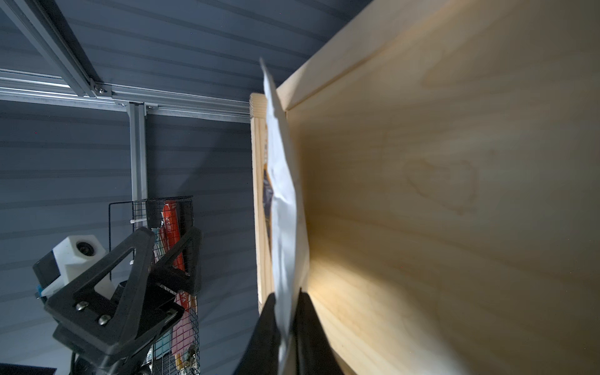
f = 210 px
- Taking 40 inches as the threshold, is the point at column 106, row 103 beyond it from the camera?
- No
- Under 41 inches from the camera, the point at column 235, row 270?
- Yes
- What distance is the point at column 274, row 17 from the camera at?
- 14.5 inches
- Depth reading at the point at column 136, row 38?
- 14.5 inches
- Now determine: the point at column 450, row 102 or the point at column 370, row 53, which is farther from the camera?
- The point at column 370, row 53
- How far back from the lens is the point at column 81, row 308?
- 6.2 inches
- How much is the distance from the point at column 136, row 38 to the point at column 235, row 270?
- 21.5 inches
